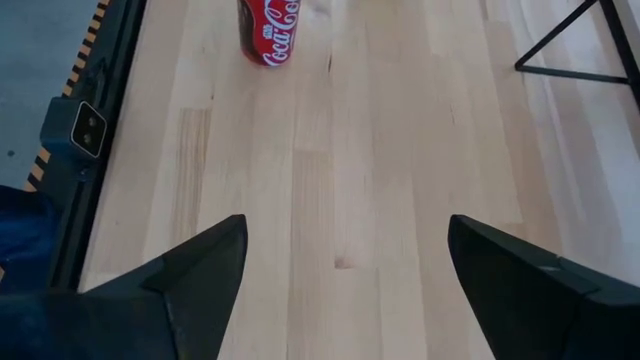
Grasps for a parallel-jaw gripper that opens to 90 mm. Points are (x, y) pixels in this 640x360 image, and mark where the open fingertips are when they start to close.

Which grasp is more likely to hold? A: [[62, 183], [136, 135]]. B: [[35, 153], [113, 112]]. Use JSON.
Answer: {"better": "B", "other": "slips"}

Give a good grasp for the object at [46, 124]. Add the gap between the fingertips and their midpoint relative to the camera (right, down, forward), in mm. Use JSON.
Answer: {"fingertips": [[43, 110], [114, 160]], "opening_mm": 87, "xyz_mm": [-230, -43, 309]}

